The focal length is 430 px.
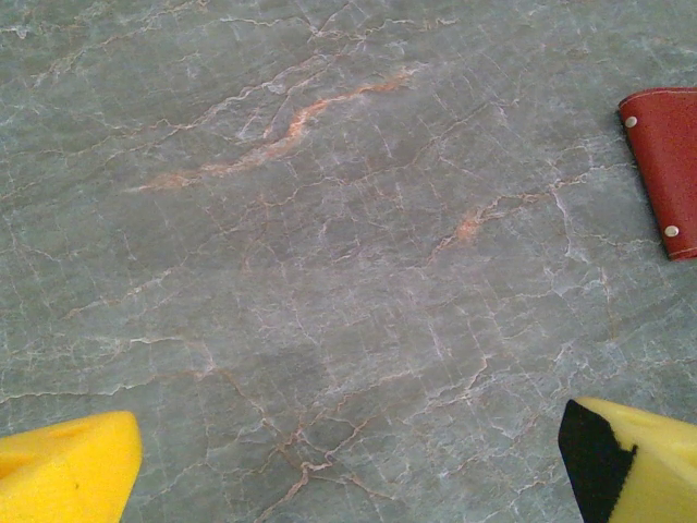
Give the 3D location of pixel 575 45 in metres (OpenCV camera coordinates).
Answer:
(0.157, -0.147, 0.287)

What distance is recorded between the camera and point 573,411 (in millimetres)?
88

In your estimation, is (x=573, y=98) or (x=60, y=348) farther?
(x=573, y=98)

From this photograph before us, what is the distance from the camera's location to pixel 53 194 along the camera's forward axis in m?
0.220

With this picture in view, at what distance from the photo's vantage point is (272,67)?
25.4 cm

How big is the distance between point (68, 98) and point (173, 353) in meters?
0.153

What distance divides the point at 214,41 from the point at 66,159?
0.352ft

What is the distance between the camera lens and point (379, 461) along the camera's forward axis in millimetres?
207

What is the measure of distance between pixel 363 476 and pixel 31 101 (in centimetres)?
26.3

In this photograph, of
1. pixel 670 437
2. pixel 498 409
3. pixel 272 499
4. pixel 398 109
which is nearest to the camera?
pixel 670 437

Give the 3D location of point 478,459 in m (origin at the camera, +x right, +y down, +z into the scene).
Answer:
(0.068, 0.098, 0.213)

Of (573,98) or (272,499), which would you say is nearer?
(272,499)

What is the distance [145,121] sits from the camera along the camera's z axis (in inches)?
9.29

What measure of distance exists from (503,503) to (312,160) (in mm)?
204

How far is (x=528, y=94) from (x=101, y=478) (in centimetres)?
29.3

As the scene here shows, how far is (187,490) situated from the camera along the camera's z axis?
19.4cm

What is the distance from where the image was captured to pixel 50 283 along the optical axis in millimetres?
209

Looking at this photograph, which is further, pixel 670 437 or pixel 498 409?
pixel 498 409

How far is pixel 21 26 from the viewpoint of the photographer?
0.790ft

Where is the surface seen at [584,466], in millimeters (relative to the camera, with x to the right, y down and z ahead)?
(48, 41, 85)

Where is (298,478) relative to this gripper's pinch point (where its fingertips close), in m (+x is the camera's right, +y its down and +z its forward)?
(-0.022, 0.067, 0.108)

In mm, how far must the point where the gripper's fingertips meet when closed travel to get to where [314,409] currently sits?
123

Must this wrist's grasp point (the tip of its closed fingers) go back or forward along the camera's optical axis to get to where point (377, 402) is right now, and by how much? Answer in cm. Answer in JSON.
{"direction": "forward", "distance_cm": 12.0}

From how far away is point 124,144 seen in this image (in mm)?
231

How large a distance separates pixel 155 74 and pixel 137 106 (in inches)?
0.88

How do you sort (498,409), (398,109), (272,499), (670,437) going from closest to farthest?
(670,437) → (272,499) → (498,409) → (398,109)

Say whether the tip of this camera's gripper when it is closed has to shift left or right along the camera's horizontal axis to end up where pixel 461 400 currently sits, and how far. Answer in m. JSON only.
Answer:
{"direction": "right", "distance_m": 0.059}
